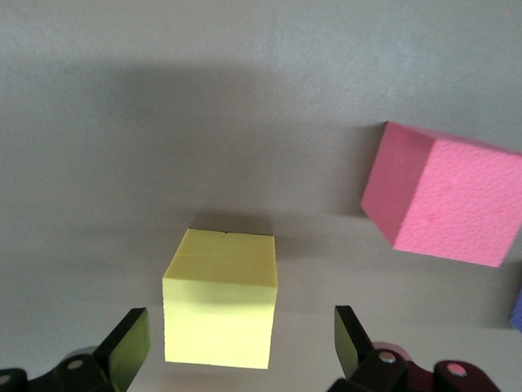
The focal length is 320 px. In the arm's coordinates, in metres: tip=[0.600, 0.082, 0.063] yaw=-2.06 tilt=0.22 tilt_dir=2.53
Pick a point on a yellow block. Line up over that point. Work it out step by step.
Yellow block: pixel (220, 298)
Spot straight below the gripper: (243, 301)
Error right in the image ~ -0.012 m
Error up in the image ~ 0.001 m
Image right, in the arm's axes = (cos(yaw), sin(yaw)) = (cos(-2.06), sin(-2.06)) = (-0.470, -0.883)
Image up, in the arm's axes = (-sin(yaw), cos(yaw)) = (0.883, -0.470)
Move = error right * image right + error up * image up = -0.012 * (-0.470, -0.883) + 0.001 * (0.883, -0.470) = (0.007, 0.010) m
New position = tip + move = (0.600, 0.082) + (0.007, 0.010) = (0.607, 0.092) m
Distance to move = sqrt(0.007**2 + 0.010**2) = 0.012 m
Lined up before moving (within 0.02 m)? 0.012 < 0.02, so yes
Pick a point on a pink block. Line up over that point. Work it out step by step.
Pink block: pixel (444, 194)
Spot straight below the gripper: (243, 301)
Error right in the image ~ 0.100 m
Error up in the image ~ 0.060 m
Image right, in the arm's axes = (cos(yaw), sin(yaw)) = (cos(-2.06), sin(-2.06)) = (-0.470, -0.883)
Image up, in the arm's axes = (-sin(yaw), cos(yaw)) = (0.883, -0.470)
Move = error right * image right + error up * image up = 0.100 * (-0.470, -0.883) + 0.060 * (0.883, -0.470) = (0.006, -0.116) m
New position = tip + move = (0.600, 0.082) + (0.006, -0.116) = (0.606, -0.034) m
Distance to move = sqrt(0.006**2 + (-0.116)**2) = 0.116 m
Lined up before moving (within 0.02 m)? 0.116 >= 0.02, so no
